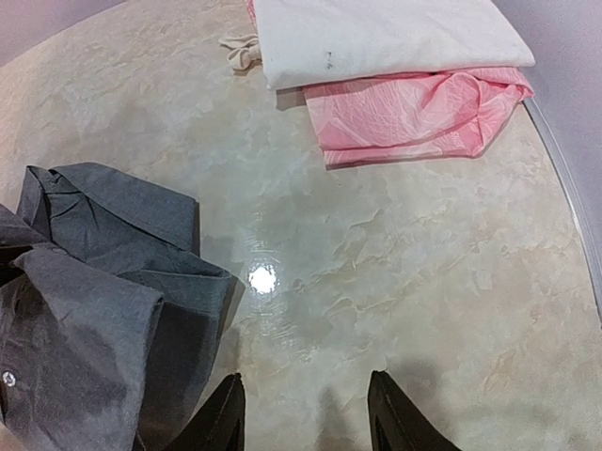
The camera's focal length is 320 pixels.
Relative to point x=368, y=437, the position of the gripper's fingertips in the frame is higher.
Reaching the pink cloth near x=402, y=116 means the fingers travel 3.2 in right, 2.5 in up and 7.8 in forward.
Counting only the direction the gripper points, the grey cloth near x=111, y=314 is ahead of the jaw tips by 1.6 in.
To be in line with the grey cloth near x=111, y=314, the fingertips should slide 3.7 in left.
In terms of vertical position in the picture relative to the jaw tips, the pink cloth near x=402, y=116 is further up.
